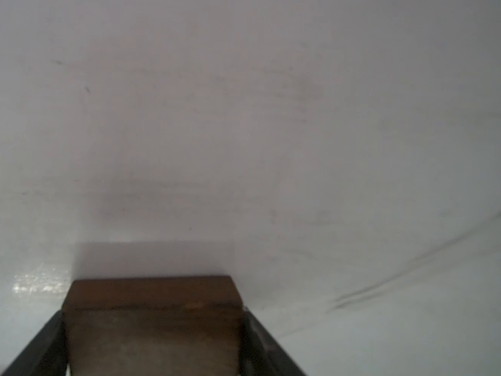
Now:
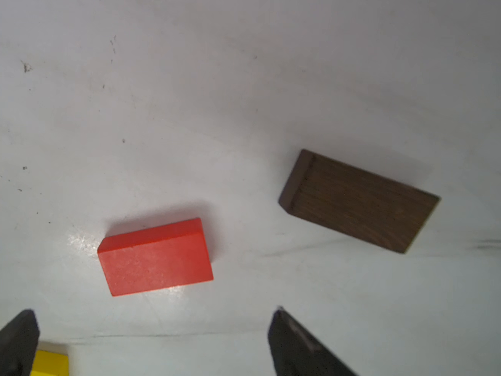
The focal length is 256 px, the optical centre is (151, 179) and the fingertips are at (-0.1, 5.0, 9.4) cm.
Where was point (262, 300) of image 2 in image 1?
out of view
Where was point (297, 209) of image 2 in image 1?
[79, 375]
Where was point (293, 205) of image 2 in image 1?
[72, 371]
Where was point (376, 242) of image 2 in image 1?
out of view
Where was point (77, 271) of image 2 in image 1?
out of view
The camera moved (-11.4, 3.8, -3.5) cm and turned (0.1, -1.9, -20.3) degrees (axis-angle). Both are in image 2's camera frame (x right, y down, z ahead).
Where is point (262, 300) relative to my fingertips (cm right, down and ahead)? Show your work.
Same point in image 1: out of view, so can't triangulate
Depth by eye ≈ 15.5 cm
Right of the camera ≈ 6.7 cm
Down from the camera ≈ 6.9 cm
From the fingertips = (right, down, depth) - fingertips = (6.7, 6.9, 15.5) - (-0.1, 5.0, 9.4) = (6.8, 1.9, 6.1) cm
Is that point where the fingertips would close? no
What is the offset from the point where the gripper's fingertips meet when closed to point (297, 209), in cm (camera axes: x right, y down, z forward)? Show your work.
Same point in image 1: (79, 375)
Lens distortion: small
Without the rotation = (79, 375) rotated by (-0.1, 1.9, 20.3) degrees = (25, 338)
Disparity in x = 25 - 297 = -272 px
Pixels from centre = 25 - 151 = -126 px
Depth = (focal length · move right - pixels from centre · move ahead) / disparity = (256 · (-11.4) - (-126) · (-3.5)) / (-272) = (-2918.4 - 441) / (-272) = -3359.4 / (-272) = 12.4 cm
Right of the camera = (x - centre x) · depth / focal length = (297 - 151) · 12.4 / 256 = 7.1 cm
Down from the camera = (y - centre y) · depth / focal length = (209 - 179) · 12.4 / 256 = 1.5 cm
From the fingertips = (right, down, depth) - fingertips = (7.1, 1.5, 12.4) - (-0.1, 5.0, 9.4) = (7.2, -3.5, 3.0) cm
Is that point where the fingertips would close? no
